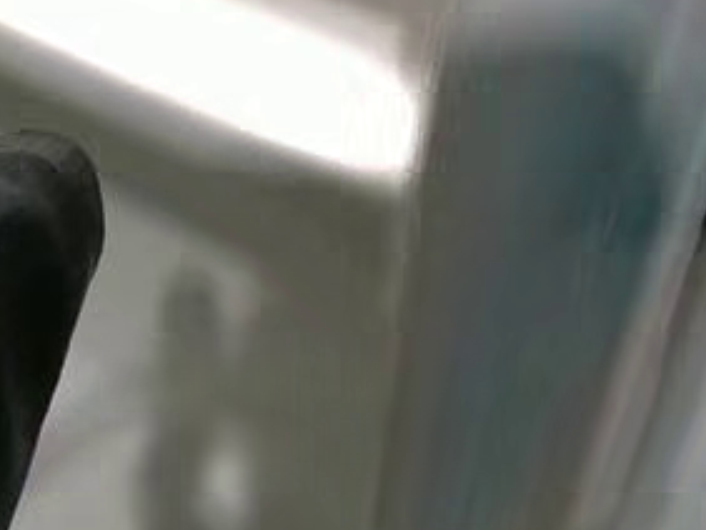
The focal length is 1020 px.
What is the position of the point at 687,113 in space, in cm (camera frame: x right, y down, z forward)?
(3.7, -1.7, 11.1)

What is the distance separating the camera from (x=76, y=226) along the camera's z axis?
0.094 metres

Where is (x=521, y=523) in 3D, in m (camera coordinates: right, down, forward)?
(0.031, 0.047, 0.194)

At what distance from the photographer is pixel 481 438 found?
15.4 cm

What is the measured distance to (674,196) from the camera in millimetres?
119

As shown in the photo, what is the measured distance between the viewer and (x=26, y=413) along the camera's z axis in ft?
0.272

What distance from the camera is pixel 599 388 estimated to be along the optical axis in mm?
138

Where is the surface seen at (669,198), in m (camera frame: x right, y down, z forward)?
(0.037, -0.008, 0.119)

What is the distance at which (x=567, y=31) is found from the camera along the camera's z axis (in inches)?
3.95

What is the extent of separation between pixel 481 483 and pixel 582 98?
8.2cm

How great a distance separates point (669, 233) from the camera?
12.3 centimetres

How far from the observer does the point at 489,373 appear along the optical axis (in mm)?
135

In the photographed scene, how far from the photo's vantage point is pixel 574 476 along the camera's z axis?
164mm
